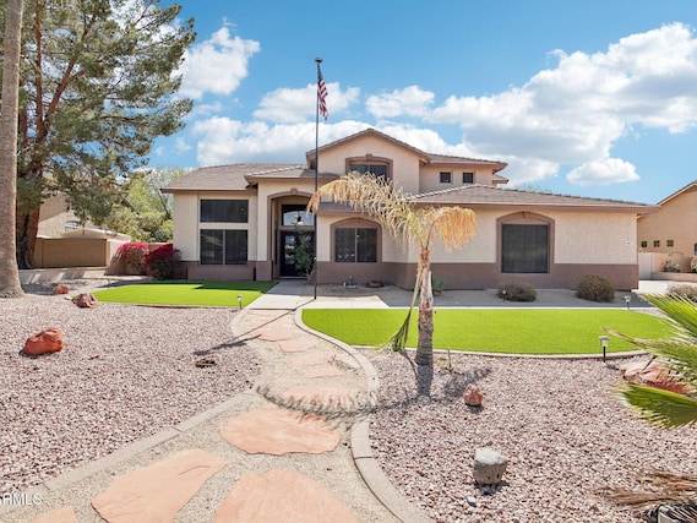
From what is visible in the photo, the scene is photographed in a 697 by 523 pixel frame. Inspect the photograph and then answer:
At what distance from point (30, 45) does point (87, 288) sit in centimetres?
1131

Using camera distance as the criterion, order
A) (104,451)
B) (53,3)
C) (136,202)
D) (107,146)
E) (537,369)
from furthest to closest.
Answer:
(136,202) → (107,146) → (53,3) → (537,369) → (104,451)

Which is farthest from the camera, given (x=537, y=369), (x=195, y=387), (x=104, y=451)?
(x=537, y=369)

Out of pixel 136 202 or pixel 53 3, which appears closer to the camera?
pixel 53 3

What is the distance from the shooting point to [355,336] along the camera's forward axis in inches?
363

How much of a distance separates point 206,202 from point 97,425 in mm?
19721

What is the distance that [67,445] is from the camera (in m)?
4.06

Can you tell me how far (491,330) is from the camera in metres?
10.0

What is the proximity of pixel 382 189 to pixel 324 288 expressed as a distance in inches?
460

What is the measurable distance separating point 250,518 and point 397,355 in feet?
15.9

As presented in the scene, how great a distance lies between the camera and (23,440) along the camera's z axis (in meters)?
4.09

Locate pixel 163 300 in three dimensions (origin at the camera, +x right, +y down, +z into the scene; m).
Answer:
(-6.53, 1.38, 14.07)

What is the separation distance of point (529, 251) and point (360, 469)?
16.6 meters

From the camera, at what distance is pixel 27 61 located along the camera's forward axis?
1786 cm

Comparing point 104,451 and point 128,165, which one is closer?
point 104,451

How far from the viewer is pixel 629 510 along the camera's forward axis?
124 inches

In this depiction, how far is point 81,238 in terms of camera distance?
2520 centimetres

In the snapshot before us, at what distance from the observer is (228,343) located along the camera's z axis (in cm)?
826

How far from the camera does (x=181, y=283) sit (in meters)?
20.1

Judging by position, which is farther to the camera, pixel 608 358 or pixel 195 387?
pixel 608 358

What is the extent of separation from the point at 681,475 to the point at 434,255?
14390 mm

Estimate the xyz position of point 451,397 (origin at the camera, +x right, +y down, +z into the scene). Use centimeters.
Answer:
(143, 189, 557)

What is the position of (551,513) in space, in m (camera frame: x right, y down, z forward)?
(1.61, 1.99, 3.17)
